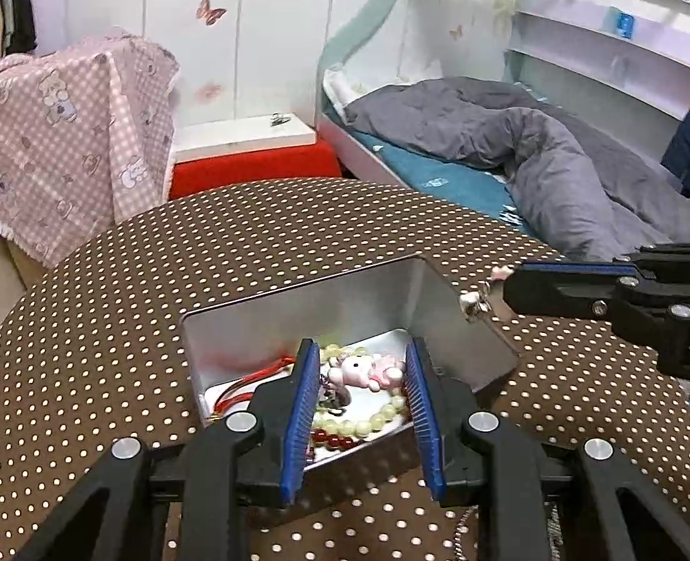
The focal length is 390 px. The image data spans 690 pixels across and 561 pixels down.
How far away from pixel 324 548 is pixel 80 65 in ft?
3.074

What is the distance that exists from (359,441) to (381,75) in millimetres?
1776

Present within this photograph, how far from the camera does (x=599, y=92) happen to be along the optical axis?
1363 mm

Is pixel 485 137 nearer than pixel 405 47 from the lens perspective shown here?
Yes

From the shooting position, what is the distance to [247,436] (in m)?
0.075

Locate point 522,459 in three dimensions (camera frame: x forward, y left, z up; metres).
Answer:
(0.064, -0.034, -0.036)

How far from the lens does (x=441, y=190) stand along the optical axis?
3.418 feet

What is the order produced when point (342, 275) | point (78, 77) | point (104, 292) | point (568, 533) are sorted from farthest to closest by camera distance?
point (78, 77) → point (104, 292) → point (342, 275) → point (568, 533)

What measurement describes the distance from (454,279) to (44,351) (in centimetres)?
33.0

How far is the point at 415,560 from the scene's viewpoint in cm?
14.9

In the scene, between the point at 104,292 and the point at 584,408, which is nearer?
the point at 584,408

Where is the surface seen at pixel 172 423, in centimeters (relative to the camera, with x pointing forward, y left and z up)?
(19.5, 9.9, -8.3)

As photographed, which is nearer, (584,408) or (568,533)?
(568,533)

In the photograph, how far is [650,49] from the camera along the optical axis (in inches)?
39.45

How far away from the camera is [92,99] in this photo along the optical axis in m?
0.654

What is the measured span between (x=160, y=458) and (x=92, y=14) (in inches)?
63.93

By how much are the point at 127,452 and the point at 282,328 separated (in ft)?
0.476

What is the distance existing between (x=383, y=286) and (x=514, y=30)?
2.220 metres

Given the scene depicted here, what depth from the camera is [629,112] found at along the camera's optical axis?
4.058 feet

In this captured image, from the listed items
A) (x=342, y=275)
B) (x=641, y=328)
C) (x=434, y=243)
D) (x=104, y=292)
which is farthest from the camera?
(x=434, y=243)

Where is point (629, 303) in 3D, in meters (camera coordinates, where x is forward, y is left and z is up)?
(0.098, -0.090, -0.009)

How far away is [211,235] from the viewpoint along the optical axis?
0.333 meters

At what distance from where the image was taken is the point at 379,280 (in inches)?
8.70
